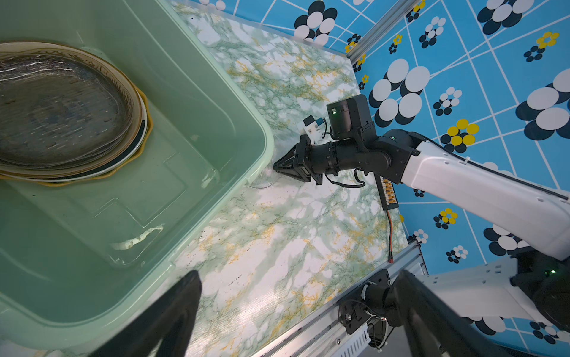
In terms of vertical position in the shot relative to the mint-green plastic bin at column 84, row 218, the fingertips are further down.
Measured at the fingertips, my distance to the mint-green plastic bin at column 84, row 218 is 0.360 m.
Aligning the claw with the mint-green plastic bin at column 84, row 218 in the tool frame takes 0.304 m left and 0.103 m down.
